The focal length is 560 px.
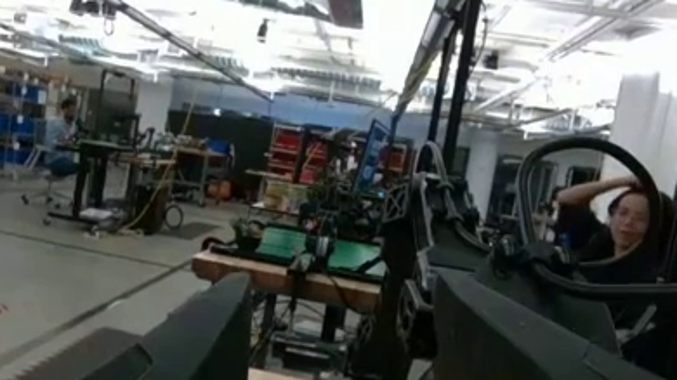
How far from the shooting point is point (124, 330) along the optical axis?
322.2 centimetres

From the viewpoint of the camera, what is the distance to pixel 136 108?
5.884 metres

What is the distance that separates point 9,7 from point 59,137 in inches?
53.65

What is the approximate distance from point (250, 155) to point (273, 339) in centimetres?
362.0

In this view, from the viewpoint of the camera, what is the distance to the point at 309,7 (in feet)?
17.936

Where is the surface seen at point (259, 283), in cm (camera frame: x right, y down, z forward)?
(-26.0, 30.6, 181.8)

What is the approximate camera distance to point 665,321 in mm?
732

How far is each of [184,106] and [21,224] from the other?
206.5 cm

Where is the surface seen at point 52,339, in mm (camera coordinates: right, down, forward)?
(-1541, 805, 2899)

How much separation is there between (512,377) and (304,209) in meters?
2.101

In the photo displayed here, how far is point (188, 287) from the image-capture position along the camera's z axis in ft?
14.043

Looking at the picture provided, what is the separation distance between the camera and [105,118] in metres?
5.662

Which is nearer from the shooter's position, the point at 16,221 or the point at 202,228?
the point at 16,221

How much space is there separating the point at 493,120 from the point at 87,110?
420.8 cm

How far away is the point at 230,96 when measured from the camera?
613.1 cm

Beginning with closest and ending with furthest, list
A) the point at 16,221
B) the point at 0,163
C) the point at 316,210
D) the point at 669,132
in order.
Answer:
the point at 316,210 → the point at 669,132 → the point at 16,221 → the point at 0,163

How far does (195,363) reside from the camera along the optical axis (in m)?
0.066

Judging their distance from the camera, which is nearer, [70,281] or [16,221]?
[70,281]

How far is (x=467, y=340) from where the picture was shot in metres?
0.092

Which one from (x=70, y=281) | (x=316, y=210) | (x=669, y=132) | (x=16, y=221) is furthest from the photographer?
(x=16, y=221)

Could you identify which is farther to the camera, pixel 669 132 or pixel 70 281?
pixel 669 132

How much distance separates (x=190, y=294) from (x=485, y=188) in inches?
125.36

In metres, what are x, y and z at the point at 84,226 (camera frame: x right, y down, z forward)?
(-2.573, 0.368, 5.494)
